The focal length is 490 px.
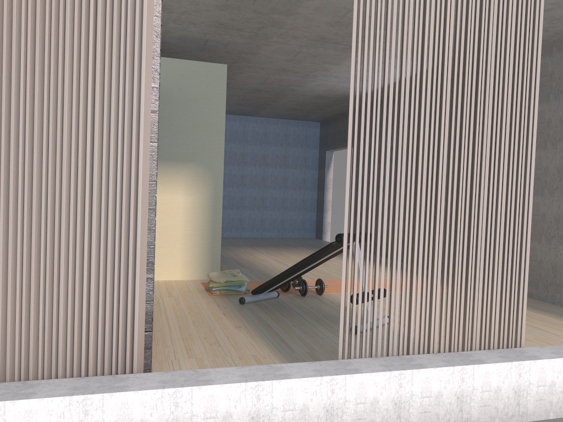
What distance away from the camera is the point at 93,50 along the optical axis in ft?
6.49

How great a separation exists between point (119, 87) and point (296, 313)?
276 cm

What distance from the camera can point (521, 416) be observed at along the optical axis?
243 centimetres

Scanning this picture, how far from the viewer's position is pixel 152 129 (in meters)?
2.54

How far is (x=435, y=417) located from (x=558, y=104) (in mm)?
4087

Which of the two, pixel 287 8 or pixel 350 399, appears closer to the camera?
pixel 350 399

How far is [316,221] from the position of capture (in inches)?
460

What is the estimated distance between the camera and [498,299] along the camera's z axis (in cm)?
261

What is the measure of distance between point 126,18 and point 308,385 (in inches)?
67.8

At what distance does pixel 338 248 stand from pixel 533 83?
194cm

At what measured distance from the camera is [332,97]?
8.59m

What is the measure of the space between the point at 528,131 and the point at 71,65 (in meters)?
2.28

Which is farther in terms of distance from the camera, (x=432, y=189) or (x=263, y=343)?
(x=263, y=343)

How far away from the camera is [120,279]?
205 centimetres

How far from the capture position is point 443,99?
2.45 m

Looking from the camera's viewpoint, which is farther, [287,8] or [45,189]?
[287,8]

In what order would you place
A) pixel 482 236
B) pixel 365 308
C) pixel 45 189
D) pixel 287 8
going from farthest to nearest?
pixel 287 8 → pixel 482 236 → pixel 365 308 → pixel 45 189

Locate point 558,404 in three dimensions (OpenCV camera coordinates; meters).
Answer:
(1.42, 0.99, 2.49)

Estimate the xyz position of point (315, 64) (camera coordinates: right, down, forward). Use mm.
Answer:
(455, -1941, 6457)

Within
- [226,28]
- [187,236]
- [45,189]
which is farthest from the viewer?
[187,236]

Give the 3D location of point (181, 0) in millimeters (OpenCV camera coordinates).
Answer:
(-909, -1920, 4440)

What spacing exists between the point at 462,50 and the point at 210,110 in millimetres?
3619

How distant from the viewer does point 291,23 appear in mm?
4931
